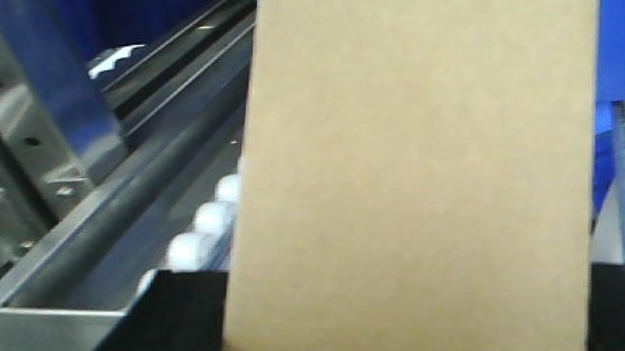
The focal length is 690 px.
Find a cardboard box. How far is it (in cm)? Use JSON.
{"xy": [419, 132], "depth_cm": 8.6}
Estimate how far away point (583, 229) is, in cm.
8.9
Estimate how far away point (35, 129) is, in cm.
48.4
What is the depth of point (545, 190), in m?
0.087
